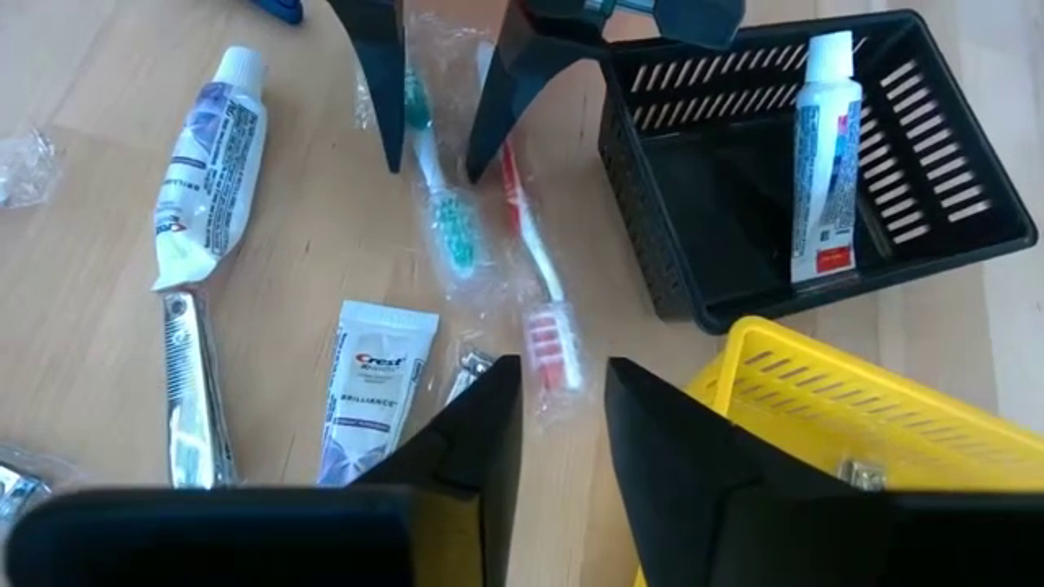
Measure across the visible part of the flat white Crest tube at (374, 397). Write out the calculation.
Actual size ~ 2.9 cm
Edge pixels: (330, 390), (412, 404)
Size in the image = sqrt((412 - 330)**2 + (404 - 390)**2) = 83 px
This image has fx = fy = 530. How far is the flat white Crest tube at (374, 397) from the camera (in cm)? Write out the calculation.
Depth = focal length * actual size / size in the image = 530 * 2.9 / 83 = 18.5 cm
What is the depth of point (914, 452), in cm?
20.0
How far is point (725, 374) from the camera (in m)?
0.160
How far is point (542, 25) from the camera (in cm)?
17.2
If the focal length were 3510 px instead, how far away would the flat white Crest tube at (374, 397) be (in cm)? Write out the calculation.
Depth = focal length * actual size / size in the image = 3510 * 2.9 / 83 = 122.6 cm
